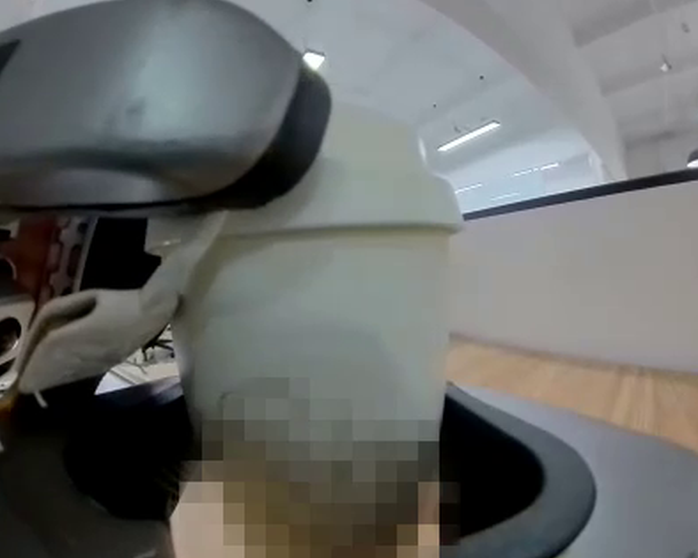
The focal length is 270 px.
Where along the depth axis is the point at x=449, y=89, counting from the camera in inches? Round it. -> 153 inches
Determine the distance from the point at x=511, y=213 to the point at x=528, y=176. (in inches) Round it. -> 226 inches
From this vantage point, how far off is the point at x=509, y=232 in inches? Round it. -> 17 inches
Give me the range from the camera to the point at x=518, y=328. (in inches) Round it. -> 18 inches
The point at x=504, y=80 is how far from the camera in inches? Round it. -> 140 inches
